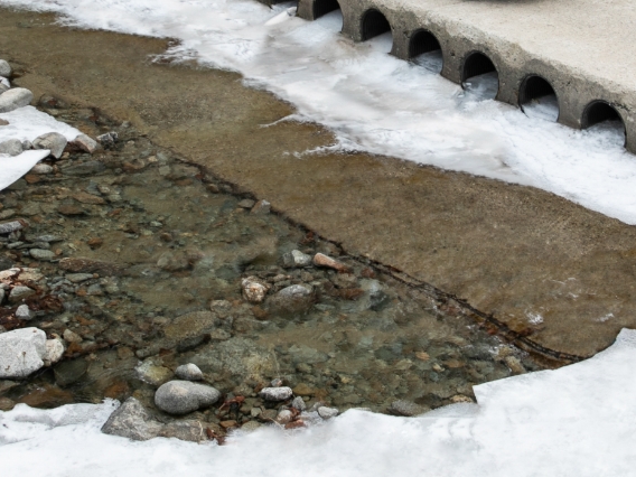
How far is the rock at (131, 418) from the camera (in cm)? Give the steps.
Opposite edges: (138, 399), (105, 433)
Physical span ~ 29.6 cm
Span in pixels = sqrt((138 - 105)**2 + (433 - 399)**2) = 47 px
Focal length ~ 1240 px
Depth = focal length * physical span / span in pixels = 1240 * 29.6 / 47 = 780.9 cm
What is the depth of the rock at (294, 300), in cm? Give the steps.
Opposite edges: (267, 310), (315, 292)
Physical span ~ 36.6 cm
Span in pixels = sqrt((315 - 267)**2 + (310 - 292)**2) = 51 px
Depth = focal length * physical span / span in pixels = 1240 * 36.6 / 51 = 889.9 cm
